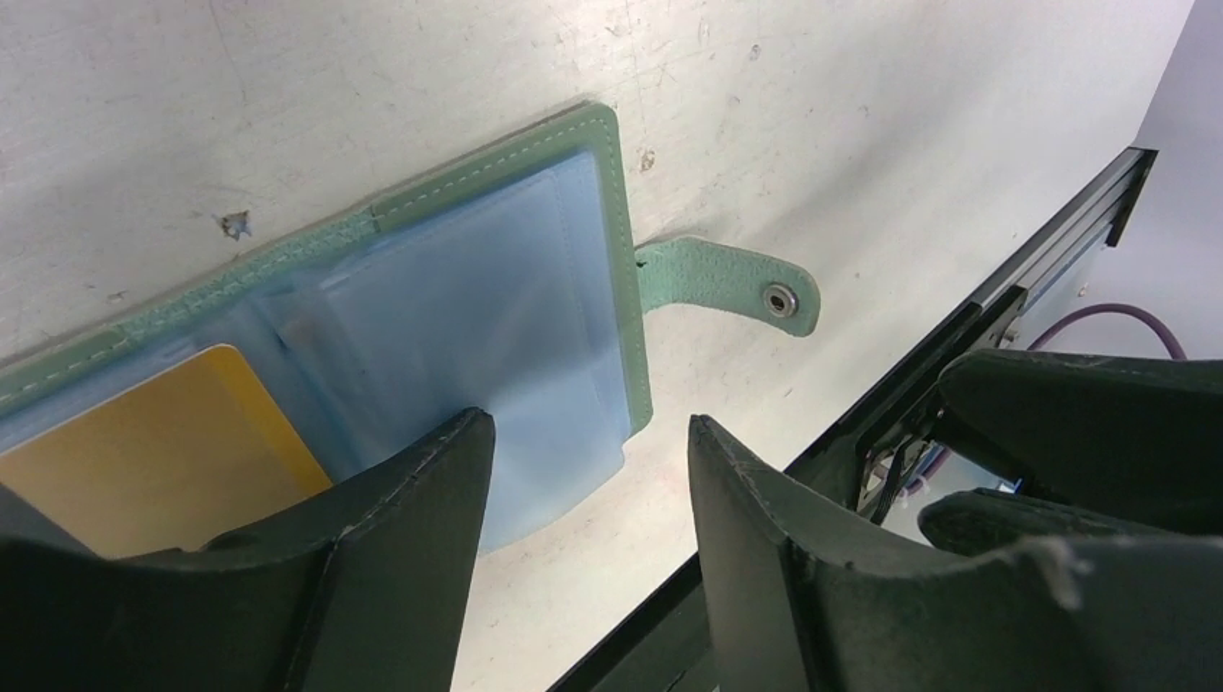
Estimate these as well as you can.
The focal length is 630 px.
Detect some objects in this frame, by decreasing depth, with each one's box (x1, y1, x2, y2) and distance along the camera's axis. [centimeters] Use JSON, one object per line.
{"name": "green wallet", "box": [0, 104, 819, 548], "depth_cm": 13.8}
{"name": "yellow card", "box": [0, 346, 330, 558], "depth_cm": 10.9}

